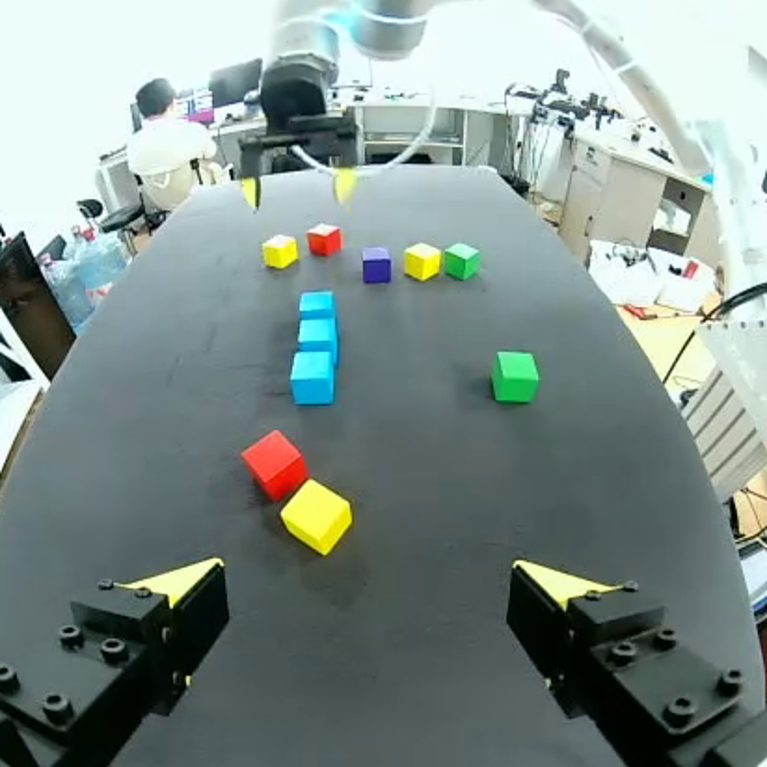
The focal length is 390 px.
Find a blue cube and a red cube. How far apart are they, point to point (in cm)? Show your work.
Blue cube: pixel (313, 373), depth ≈ 30.1 cm
Red cube: pixel (276, 462), depth ≈ 25.5 cm
Gap in the image plane ≈ 6.8 cm
Depth gap = 30.1 - 25.5 = 4.6 cm
Distance = sqrt(gap in the image plane^2 + depth gap^2) = sqrt(6.8^2 + 4.6^2) = 8.2 cm
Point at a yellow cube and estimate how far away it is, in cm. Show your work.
Pixel: (317, 516)
Opposite edges: (299, 539), (335, 492)
Size in pixels = sqrt((335 - 299)^2 + (539 - 492)^2) = 59 px
True size ≈ 3.7 cm
Distance from the camera = focal length * true size / size in pixels = 390 * 3.7 / 59 = 24.5 cm
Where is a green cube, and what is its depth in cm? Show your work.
Pixel: (516, 373)
Opposite edges: (515, 352), (515, 401)
Size in pixels = 401 - 352 = 49 px
True size ≈ 4.0 cm
Distance from the camera = focal length * true size / size in pixels = 390 * 4.0 / 49 = 31.8 cm
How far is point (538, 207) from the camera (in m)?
2.16
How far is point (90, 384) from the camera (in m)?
0.35
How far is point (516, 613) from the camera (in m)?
0.10
